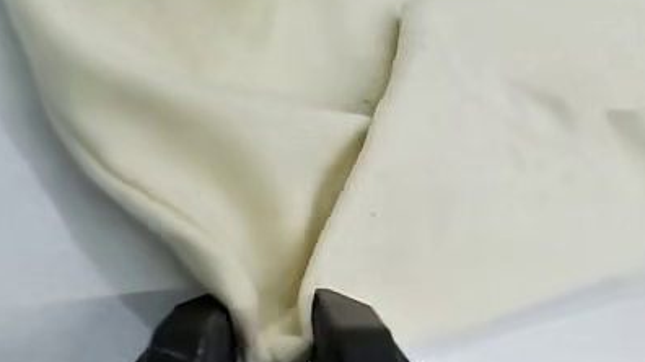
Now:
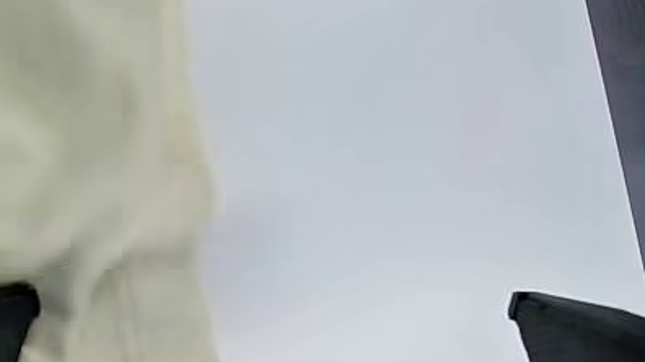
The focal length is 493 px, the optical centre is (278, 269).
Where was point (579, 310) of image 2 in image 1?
out of view
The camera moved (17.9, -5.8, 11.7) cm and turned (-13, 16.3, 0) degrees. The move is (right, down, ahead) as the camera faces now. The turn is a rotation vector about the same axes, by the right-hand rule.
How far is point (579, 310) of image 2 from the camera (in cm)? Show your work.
Same point in image 1: out of view, so can't triangulate
Depth by eye ~ 8.1 cm
